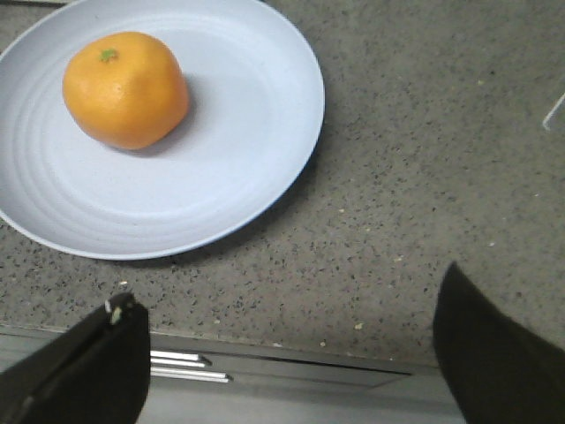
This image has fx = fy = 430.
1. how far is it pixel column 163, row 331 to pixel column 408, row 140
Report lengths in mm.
approx. 199 mm
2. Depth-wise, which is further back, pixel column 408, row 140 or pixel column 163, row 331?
pixel column 408, row 140
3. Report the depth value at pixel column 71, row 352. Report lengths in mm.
approx. 84 mm
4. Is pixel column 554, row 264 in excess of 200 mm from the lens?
yes
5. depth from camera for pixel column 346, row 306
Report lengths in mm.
approx. 248 mm
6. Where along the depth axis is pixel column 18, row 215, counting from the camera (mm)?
approx. 252 mm
